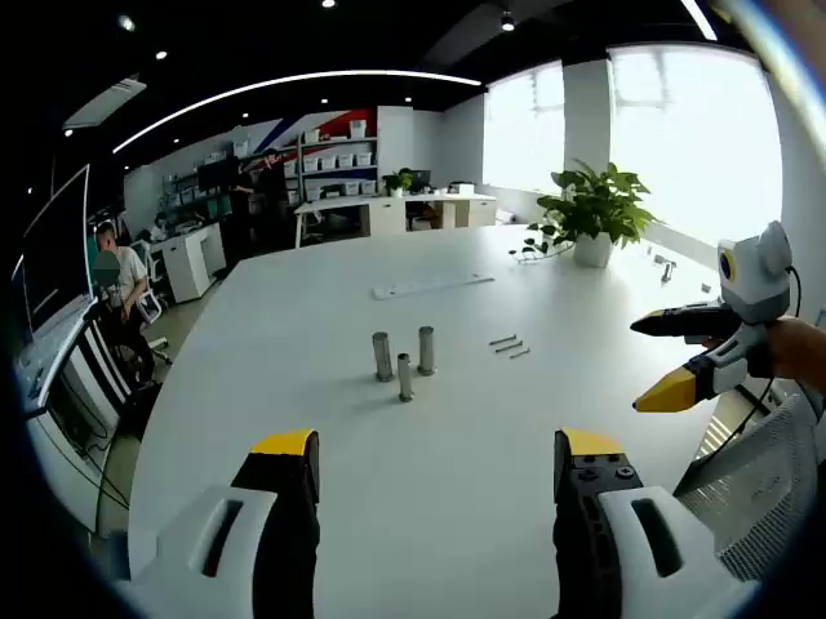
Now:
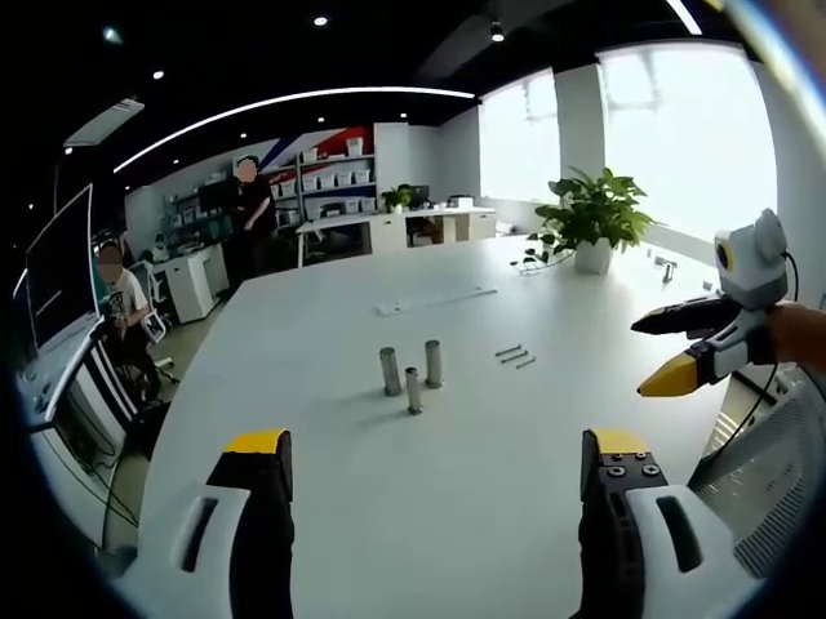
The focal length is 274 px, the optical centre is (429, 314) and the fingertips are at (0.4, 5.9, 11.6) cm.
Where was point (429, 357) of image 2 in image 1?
[422, 344]
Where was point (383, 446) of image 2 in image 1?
[375, 432]
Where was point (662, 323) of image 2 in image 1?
[661, 325]
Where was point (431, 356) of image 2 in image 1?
[425, 343]
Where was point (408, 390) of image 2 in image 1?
[399, 376]
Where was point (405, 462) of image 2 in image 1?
[396, 449]
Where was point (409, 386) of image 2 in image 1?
[401, 373]
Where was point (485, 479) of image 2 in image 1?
[475, 469]
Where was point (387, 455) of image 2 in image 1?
[378, 442]
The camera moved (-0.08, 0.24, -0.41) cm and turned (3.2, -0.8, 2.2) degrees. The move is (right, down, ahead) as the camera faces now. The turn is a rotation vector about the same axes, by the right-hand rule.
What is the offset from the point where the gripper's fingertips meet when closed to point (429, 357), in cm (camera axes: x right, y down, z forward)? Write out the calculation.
Same point in image 1: (422, 344)
Lens distortion: small
Without the rotation = (422, 344) rotated by (-3.2, 0.8, -2.2) degrees = (427, 360)
Parallax in y = 360 - 357 = 3 px, too small to triangulate
Estimated depth: about 34.2 cm
Right of the camera: about -0.1 cm
Down from the camera: about 5.5 cm
From the fingertips = (right, down, depth) - fingertips = (-0.1, 5.5, 34.2) - (0.4, 5.9, 11.6) = (-0.5, -0.4, 22.6) cm
Between the fingers? no
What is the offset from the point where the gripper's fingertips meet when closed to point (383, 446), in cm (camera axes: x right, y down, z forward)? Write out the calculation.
Same point in image 1: (375, 432)
Lens distortion: small
Without the rotation = (375, 432) rotated by (-3.2, 0.8, -2.2) degrees = (383, 452)
Parallax in y = 452 - 446 = 6 px, too small to triangulate
Estimated depth: about 27.1 cm
Right of the camera: about -5.0 cm
Down from the camera: about 14.5 cm
From the fingertips = (right, down, depth) - fingertips = (-5.0, 14.5, 27.1) - (0.4, 5.9, 11.6) = (-5.4, 8.6, 15.5) cm
Between the fingers? no
